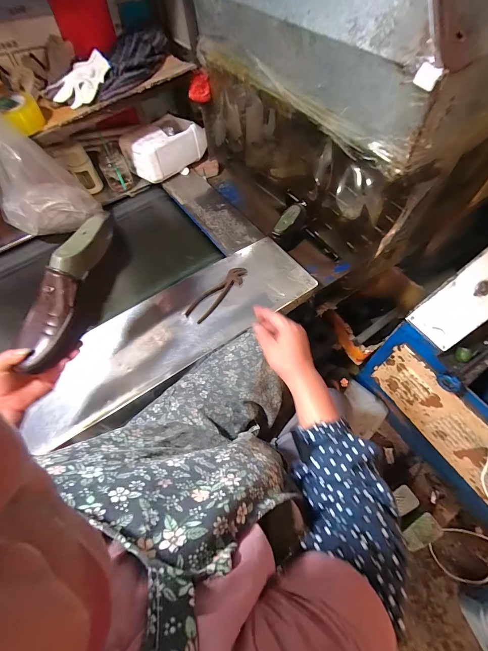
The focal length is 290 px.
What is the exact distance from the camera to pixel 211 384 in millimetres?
595

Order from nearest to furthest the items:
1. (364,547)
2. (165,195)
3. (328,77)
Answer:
(364,547) < (328,77) < (165,195)

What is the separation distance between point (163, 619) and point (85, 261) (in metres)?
0.455

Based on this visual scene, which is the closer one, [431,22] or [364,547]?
[364,547]

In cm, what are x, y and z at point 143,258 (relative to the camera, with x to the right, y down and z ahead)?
(-29.2, -19.5, 83.8)

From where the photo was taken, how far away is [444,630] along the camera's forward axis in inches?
39.50

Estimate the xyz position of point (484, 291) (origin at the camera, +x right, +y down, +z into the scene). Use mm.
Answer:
(616, -87, 741)

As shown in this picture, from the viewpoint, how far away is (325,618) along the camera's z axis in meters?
0.199

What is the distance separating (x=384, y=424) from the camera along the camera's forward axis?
1261mm

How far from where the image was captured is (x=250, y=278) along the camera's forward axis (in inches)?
30.69

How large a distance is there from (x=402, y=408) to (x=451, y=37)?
1044 millimetres

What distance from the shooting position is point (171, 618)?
0.555 ft

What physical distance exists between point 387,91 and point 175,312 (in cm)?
59.6

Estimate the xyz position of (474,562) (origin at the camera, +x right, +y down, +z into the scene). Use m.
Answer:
(0.821, 0.847, 1.034)

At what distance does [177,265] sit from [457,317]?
78.2 centimetres

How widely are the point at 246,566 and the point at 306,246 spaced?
0.848 metres

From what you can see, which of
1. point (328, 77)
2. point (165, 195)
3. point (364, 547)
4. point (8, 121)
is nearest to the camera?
point (364, 547)

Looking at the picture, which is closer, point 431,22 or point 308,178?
point 431,22

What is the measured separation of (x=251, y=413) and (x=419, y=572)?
1063 mm

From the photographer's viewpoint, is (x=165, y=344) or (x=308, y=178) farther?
(x=308, y=178)

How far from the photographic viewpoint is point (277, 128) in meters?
0.908

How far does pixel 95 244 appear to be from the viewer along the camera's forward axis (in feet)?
1.584

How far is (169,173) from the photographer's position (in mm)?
1023
